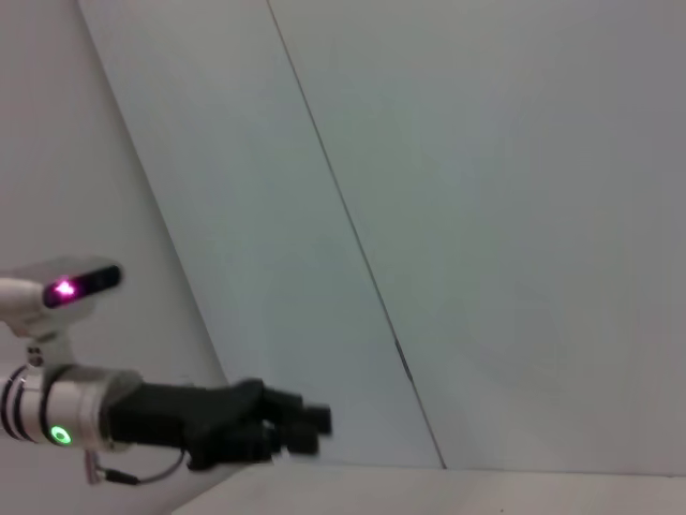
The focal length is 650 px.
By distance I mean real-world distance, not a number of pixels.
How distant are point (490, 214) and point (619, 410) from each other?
0.19 meters

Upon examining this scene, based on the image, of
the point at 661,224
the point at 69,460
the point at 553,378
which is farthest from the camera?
the point at 69,460

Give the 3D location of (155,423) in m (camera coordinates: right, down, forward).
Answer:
(-0.138, 0.116, 0.464)

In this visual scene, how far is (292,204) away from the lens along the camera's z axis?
0.74m

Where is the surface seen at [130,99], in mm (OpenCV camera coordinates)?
(-310, -226, 922)

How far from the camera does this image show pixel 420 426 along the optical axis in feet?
2.28

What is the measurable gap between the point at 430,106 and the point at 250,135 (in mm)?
265

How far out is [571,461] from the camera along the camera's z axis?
22.60 inches

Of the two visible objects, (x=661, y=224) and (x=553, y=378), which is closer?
(x=661, y=224)

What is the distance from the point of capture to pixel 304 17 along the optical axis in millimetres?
645

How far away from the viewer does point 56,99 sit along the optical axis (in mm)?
904

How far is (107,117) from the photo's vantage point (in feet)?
3.10

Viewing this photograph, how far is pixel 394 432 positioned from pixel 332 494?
0.328 feet

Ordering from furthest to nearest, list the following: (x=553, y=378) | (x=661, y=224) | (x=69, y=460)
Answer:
(x=69, y=460) → (x=553, y=378) → (x=661, y=224)

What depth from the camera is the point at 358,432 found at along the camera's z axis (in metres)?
0.78

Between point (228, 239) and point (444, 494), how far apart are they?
1.369 feet

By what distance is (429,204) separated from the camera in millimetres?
603

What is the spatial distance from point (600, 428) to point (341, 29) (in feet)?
1.39

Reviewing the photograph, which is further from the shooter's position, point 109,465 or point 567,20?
point 109,465

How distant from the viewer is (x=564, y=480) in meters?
0.58

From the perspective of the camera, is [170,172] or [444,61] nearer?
[444,61]

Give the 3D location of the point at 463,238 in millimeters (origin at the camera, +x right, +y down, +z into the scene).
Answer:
(102, -19, 587)

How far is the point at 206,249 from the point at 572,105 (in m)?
0.56
